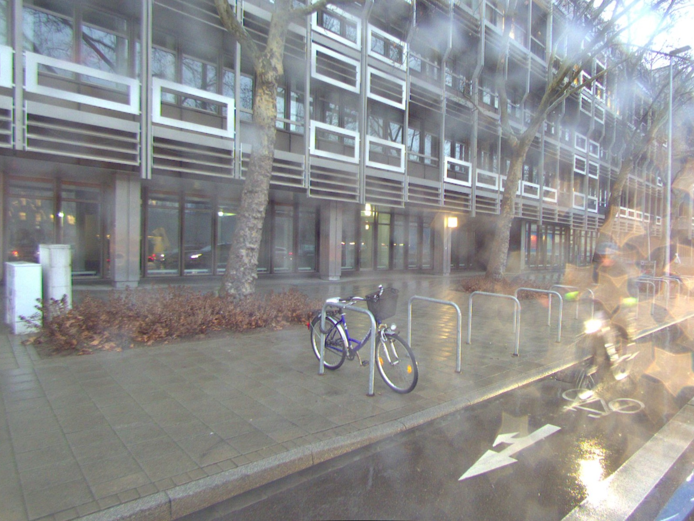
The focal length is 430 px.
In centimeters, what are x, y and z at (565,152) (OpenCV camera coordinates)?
(1437, -682, 2769)

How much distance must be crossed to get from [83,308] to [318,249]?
1369 centimetres

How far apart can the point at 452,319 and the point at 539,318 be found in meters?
2.14

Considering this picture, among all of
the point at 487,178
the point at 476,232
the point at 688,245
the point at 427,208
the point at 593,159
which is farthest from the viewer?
the point at 688,245

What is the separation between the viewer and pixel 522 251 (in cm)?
2647

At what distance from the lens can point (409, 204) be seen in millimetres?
19339

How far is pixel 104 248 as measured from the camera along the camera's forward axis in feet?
46.6

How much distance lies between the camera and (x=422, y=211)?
75.9ft

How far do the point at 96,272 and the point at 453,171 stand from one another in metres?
15.9

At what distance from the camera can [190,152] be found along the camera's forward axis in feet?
42.2

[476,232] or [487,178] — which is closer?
[487,178]

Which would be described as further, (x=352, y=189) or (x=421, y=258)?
(x=421, y=258)

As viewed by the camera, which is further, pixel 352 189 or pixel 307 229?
pixel 307 229

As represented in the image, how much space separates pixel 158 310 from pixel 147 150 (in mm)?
5719

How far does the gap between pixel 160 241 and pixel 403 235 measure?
1866 cm

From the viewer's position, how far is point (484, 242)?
28431mm

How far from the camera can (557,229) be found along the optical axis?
29926mm

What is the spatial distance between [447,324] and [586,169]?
27604 millimetres

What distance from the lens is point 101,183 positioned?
1424 cm

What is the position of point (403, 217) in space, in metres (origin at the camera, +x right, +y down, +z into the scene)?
(3.24, -2.37, 24.33)

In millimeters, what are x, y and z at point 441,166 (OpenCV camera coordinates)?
(4281, -4069, 19199)

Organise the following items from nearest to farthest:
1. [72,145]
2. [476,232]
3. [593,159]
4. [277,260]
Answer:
[72,145] < [277,260] < [476,232] < [593,159]

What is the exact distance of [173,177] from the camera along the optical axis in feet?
43.1
